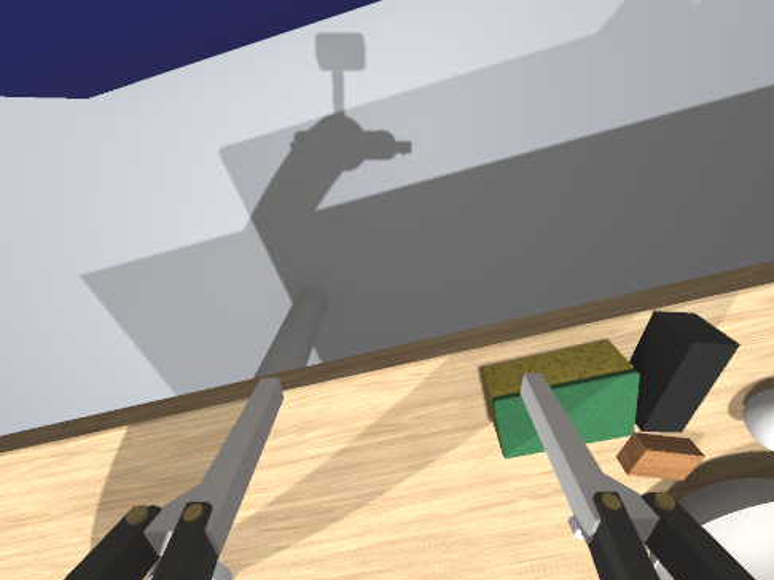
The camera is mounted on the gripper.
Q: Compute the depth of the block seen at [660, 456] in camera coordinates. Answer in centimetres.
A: ~30.3 cm
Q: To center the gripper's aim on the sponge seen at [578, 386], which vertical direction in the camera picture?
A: Down
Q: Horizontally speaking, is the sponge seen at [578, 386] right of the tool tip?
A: Yes
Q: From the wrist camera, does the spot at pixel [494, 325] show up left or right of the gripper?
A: Right
